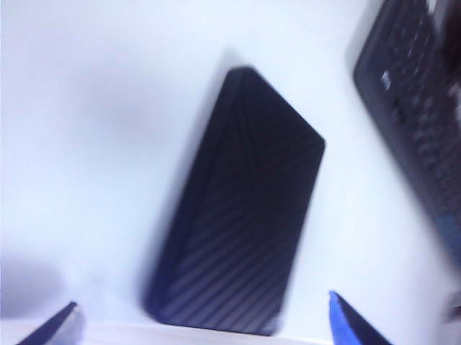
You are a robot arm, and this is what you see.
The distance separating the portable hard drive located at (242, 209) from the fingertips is 63 mm.
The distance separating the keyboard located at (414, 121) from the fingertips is 263 mm.
